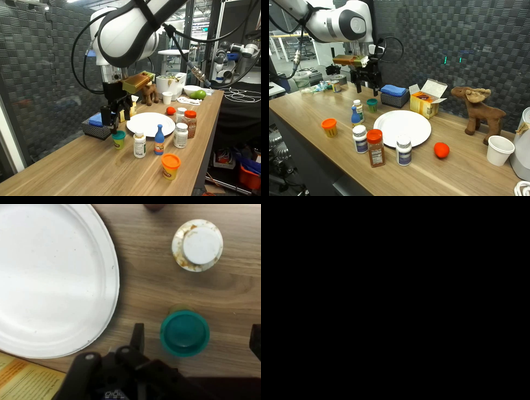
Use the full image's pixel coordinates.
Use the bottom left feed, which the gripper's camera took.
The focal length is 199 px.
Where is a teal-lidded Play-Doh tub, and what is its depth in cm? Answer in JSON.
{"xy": [185, 333], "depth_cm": 20.5}
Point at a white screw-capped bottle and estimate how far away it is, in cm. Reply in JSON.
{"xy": [201, 245], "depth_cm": 14.1}
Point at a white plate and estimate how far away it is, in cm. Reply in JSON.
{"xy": [54, 285], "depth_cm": 25.1}
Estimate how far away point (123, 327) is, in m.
0.263
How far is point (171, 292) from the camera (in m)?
0.249
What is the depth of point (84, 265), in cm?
24.2
